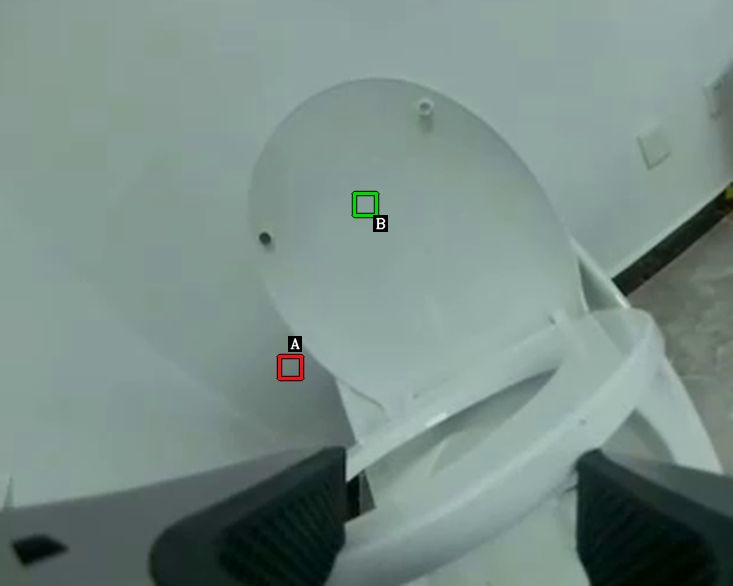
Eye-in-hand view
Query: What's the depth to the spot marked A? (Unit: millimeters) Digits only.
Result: 900
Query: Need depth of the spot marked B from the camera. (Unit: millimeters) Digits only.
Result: 408
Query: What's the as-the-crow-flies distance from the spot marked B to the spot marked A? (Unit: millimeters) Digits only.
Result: 602
